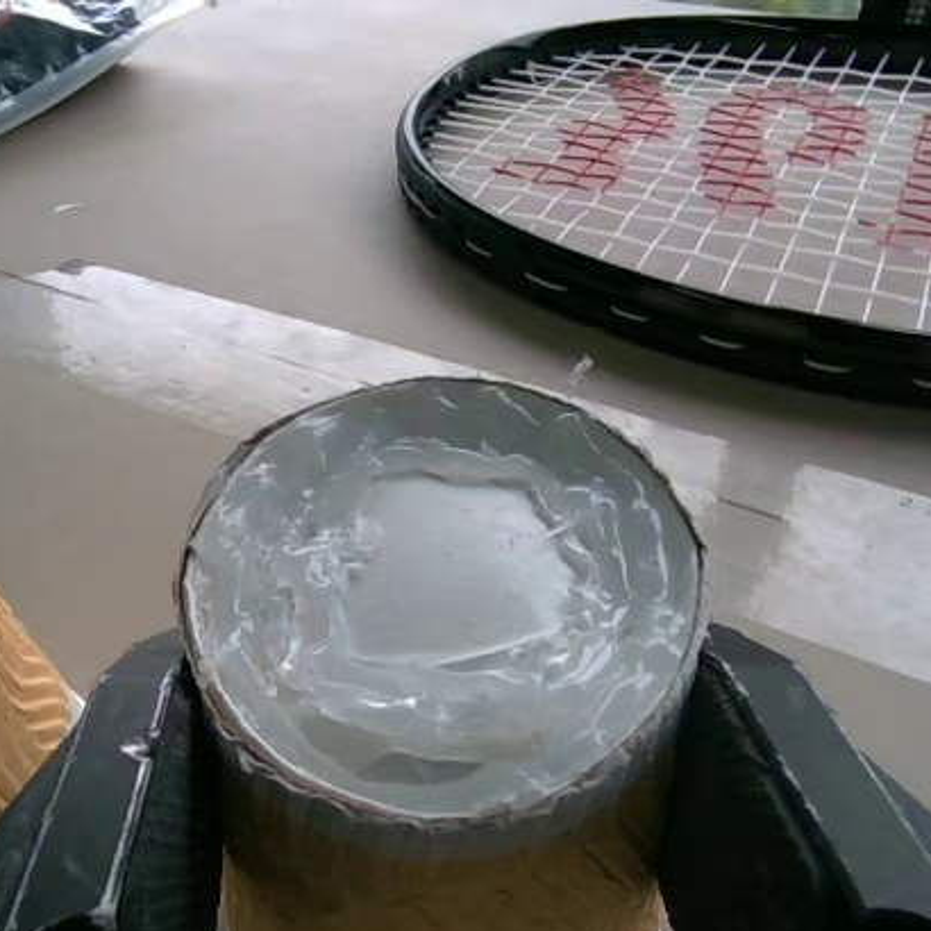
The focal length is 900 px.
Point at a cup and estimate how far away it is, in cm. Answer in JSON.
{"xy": [441, 591], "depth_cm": 8.3}
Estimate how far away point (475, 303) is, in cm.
25.8
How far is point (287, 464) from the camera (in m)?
0.092
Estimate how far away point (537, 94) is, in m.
0.339
